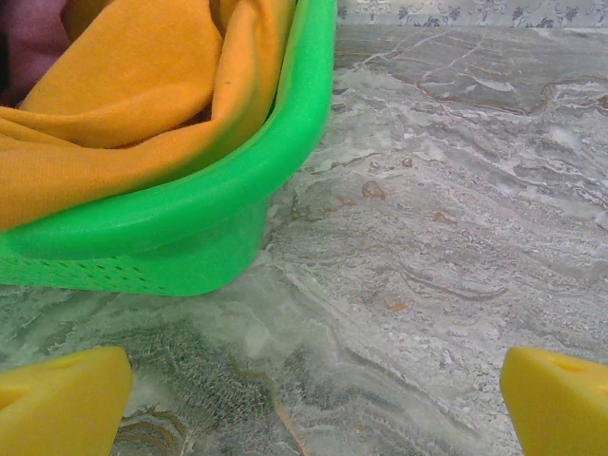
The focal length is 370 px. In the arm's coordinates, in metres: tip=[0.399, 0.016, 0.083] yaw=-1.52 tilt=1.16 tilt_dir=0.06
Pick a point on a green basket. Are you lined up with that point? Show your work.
Green basket: at (115, 252)
Spot straight below the gripper: (316, 431)
Offset right in the picture ≈ -0.049 m
Offset up in the picture ≈ 0.022 m
Picture right, in the arm's axes = (cos(yaw), sin(yaw)) = (cos(-1.52), sin(-1.52)) = (0.051, -0.999)
Picture up, in the arm's axes = (-sin(yaw), cos(yaw)) = (0.999, 0.051)
Move = offset right * picture right + offset up * picture up = -0.049 * (0.051, -0.999) + 0.022 * (0.999, 0.051) = (0.019, 0.050) m
New position = tip + move = (0.399, 0.016) + (0.019, 0.050) = (0.418, 0.066) m
Distance to move = sqrt(0.019^2 + 0.050^2) = 0.053 m
Lined up (within 0.02 m)? 0.053 >= 0.02, so no
